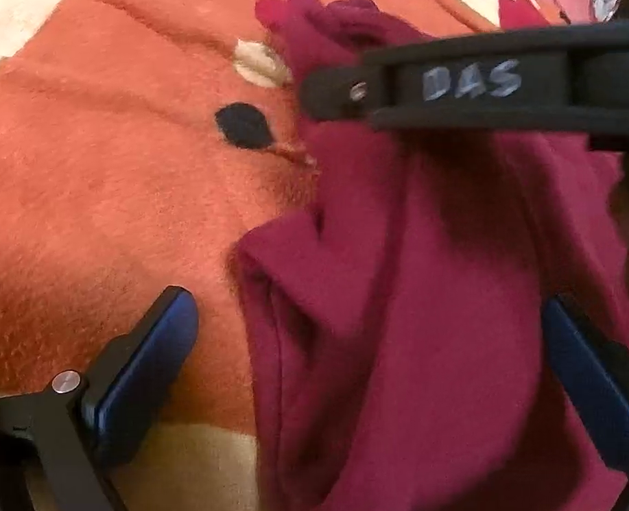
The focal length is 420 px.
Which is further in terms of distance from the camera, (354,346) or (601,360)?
(354,346)

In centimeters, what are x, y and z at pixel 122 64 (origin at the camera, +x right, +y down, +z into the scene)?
(-7.5, -6.7, 13.6)

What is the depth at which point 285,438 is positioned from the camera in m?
0.108

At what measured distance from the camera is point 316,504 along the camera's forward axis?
0.098 m

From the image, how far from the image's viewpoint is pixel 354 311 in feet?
0.373

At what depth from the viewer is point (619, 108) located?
0.055 meters

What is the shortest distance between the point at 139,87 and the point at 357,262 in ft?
0.326

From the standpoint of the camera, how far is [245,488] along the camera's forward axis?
0.325ft

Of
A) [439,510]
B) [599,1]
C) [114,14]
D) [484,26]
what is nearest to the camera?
[439,510]

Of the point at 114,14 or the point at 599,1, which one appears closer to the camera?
the point at 114,14

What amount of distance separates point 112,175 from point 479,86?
0.350 ft

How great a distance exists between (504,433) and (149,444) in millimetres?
96

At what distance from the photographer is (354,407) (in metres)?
0.109

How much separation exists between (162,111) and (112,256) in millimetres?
58

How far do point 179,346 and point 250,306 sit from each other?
0.028 m

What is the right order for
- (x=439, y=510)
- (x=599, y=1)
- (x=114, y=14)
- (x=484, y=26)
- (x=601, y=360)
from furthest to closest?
(x=599, y=1) > (x=484, y=26) > (x=114, y=14) > (x=439, y=510) > (x=601, y=360)

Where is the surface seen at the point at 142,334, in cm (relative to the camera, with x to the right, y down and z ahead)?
(-3.9, 1.9, 9.0)

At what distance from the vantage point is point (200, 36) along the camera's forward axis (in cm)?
16.1

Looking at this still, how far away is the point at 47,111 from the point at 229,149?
0.067 metres

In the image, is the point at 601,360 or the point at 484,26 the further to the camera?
the point at 484,26

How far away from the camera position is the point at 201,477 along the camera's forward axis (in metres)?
0.096

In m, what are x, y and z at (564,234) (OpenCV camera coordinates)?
(0.089, -0.005, 0.133)

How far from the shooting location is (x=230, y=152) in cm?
14.5
